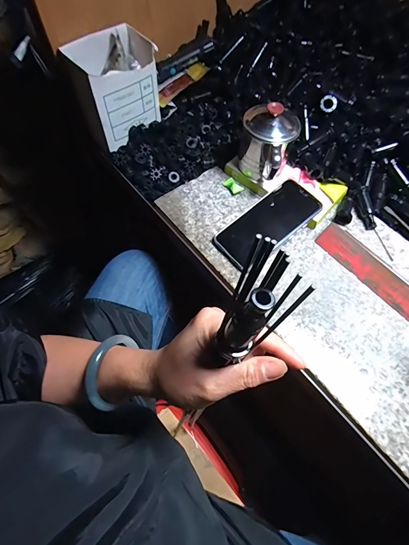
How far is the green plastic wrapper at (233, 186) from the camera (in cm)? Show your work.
Edges: (226, 179), (240, 193)
Physical span ≈ 3.1 cm
Apparent span = sqrt((240 - 226)^2 + (193 - 179)^2) = 20 px
Focal length ≈ 310 px
Distance from the camera = focal length * physical span / apparent span = 310 * 3.1 / 20 = 48.0 cm
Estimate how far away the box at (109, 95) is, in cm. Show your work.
Edges: (80, 38), (125, 145)
Physical span ≈ 19.0 cm
Apparent span = sqrt((125 - 80)^2 + (145 - 38)^2) = 116 px
Distance from the camera = focal length * physical span / apparent span = 310 * 19.0 / 116 = 50.8 cm
